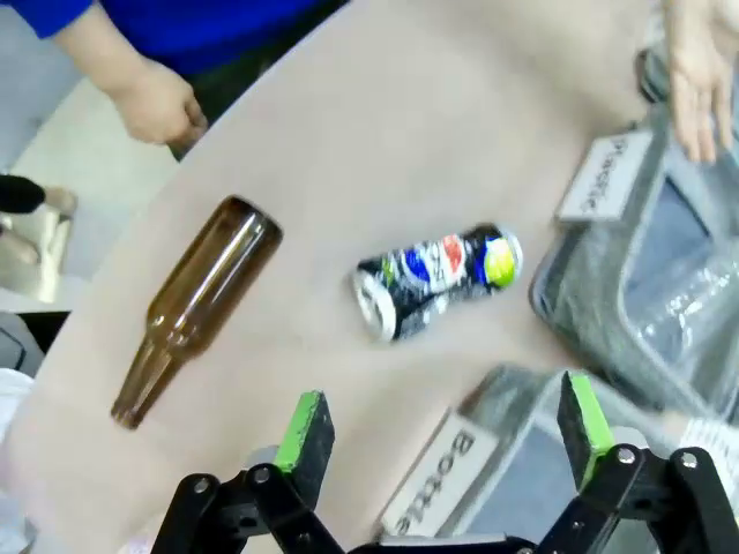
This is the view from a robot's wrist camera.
Input: checking depth order, the surface at (403, 492) or the surface at (258, 31) nearer the camera?
Output: the surface at (403, 492)
Input: checking depth order, the surface at (173, 357) or the surface at (334, 320) nearer the camera?
Output: the surface at (173, 357)
Input: checking depth order, the surface at (473, 269) or the surface at (194, 46) nearer the camera?
Output: the surface at (473, 269)
Input: What is the distance between the surface at (194, 46) and the surface at (258, 31), measured point to point, in centimeters? A rough figure will do.
Output: 7 cm
Input: the camera and the surface at (144, 110) more than 20 cm apart? True or false?
Output: true
